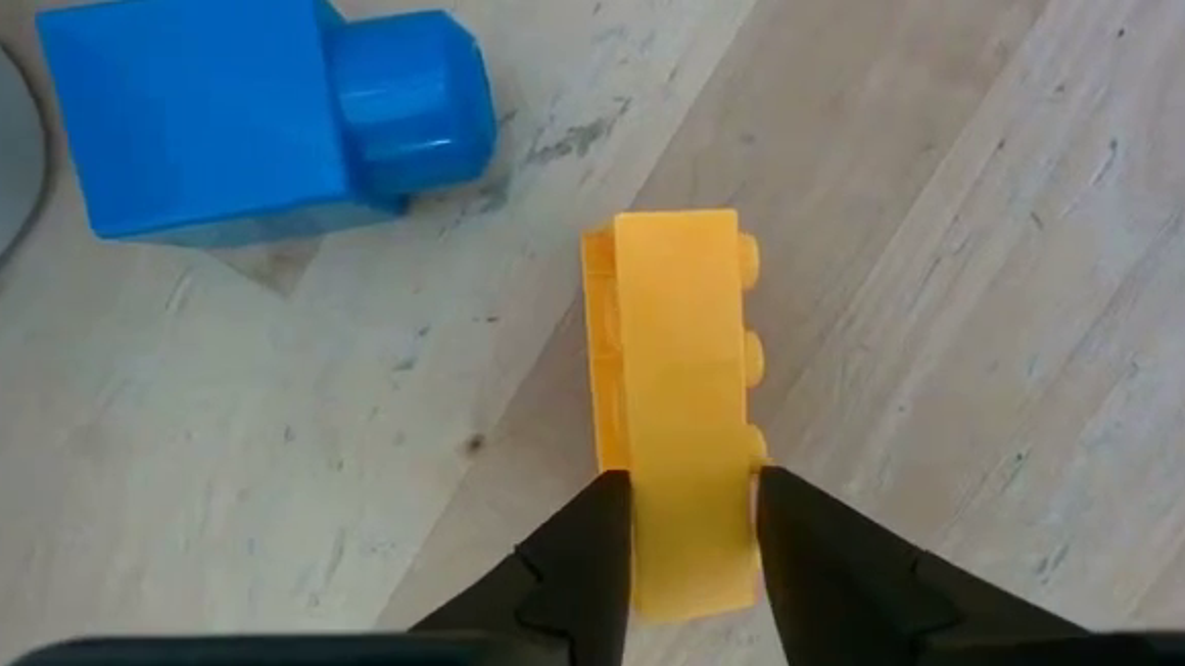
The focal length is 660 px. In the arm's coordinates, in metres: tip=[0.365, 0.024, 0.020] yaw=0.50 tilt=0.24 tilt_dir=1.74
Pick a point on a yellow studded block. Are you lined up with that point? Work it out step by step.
Yellow studded block: pixel (673, 409)
Spot straight below the gripper: (689, 489)
Error right in the image ≈ -0.004 m
Error up in the image ≈ 0.014 m
Image right, in the arm's axes = (cos(yaw), sin(yaw)) = (cos(0.50), sin(0.50)) = (0.878, 0.479)
Image up, in the arm's axes = (-sin(yaw), cos(yaw)) = (-0.479, 0.878)
Move = error right · image right + error up · image up = -0.004 · (0.878, 0.479) + 0.014 · (-0.479, 0.878) = (-0.010, 0.010) m
Target = tip + move = (0.365, 0.024) + (-0.010, 0.010) = (0.355, 0.034) m
Distance to move = √((-0.010)² + 0.010²) = 0.014 m
Lined up (within 0.02 m)? 0.014 < 0.02, so yes
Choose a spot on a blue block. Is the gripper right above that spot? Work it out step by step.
Blue block: pixel (256, 123)
Spot straight below the gripper: (689, 489)
Error right in the image ≈ -0.064 m
Error up in the image ≈ 0.056 m
Image right, in the arm's axes = (cos(yaw), sin(yaw)) = (cos(0.50), sin(0.50)) = (0.878, 0.479)
Image up, in the arm's axes = (-sin(yaw), cos(yaw)) = (-0.479, 0.878)
Move = error right · image right + error up · image up = -0.064 · (0.878, 0.479) + 0.056 · (-0.479, 0.878) = (-0.083, 0.019) m
Target = tip + move = (0.365, 0.024) + (-0.083, 0.019) = (0.282, 0.043) m
Distance to move = √((-0.083)² + 0.019²) = 0.085 m
Lined up (within 0.02 m)? 0.085 ≥ 0.02, so no
